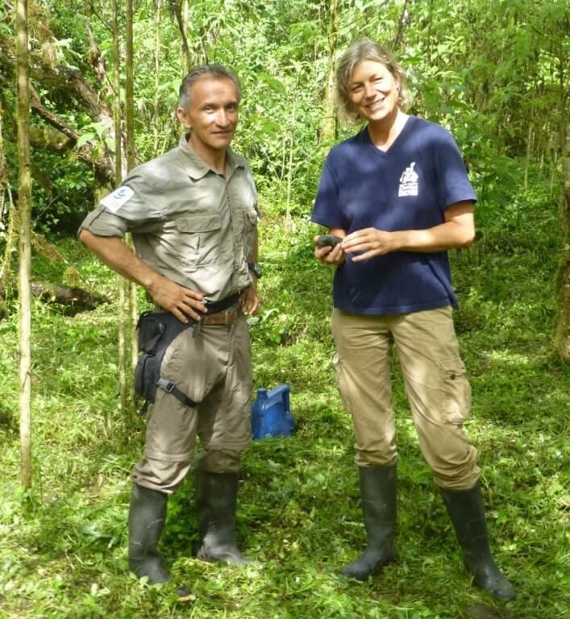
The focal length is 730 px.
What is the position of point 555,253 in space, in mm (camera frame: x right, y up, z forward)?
(3110, 645, 8367)

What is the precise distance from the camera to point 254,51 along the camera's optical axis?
533 inches

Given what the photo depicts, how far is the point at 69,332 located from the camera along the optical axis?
6516 mm

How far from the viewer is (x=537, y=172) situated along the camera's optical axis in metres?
13.2

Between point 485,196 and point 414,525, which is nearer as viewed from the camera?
point 414,525

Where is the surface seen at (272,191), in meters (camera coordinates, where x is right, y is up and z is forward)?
(-0.20, 1.91, 11.77)

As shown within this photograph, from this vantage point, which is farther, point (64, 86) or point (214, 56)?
point (64, 86)

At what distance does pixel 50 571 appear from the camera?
3066 mm

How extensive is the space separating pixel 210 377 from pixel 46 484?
1.50m

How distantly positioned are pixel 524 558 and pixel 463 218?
159 centimetres

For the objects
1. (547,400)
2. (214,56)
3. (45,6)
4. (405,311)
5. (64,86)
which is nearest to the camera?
(405,311)

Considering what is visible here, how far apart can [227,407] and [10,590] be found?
3.75 feet

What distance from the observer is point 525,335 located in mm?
6246

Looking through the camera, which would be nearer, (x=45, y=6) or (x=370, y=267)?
(x=370, y=267)

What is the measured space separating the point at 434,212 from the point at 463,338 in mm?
3730

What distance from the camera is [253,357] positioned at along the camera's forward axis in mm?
6086

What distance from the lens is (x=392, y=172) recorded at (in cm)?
277

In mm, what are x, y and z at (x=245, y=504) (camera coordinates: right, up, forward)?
(-199, -983, 3670)

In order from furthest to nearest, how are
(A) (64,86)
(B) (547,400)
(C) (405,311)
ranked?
(A) (64,86)
(B) (547,400)
(C) (405,311)

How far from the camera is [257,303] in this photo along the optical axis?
3256mm

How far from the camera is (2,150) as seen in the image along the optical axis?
14.8 ft

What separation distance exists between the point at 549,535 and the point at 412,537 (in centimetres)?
64

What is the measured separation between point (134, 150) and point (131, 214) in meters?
1.42
